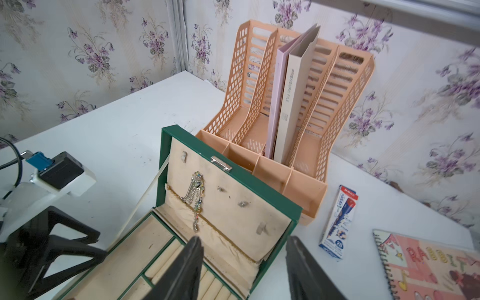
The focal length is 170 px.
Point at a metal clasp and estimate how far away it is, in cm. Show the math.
Position in the image: (215, 160)
Endpoints: (210, 157), (230, 170)
Size in pixels = sqrt((230 - 210)^2 + (170 - 157)^2) = 24 px
Actual size: about 3.3 cm
Depth = focal length * actual size / size in pixels = 170 * 3.3 / 24 = 23.4 cm
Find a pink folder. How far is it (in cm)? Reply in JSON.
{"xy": [284, 50], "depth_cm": 26.3}
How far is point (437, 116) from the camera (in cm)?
41.3
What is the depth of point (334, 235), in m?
0.385
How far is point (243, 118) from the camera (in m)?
0.619
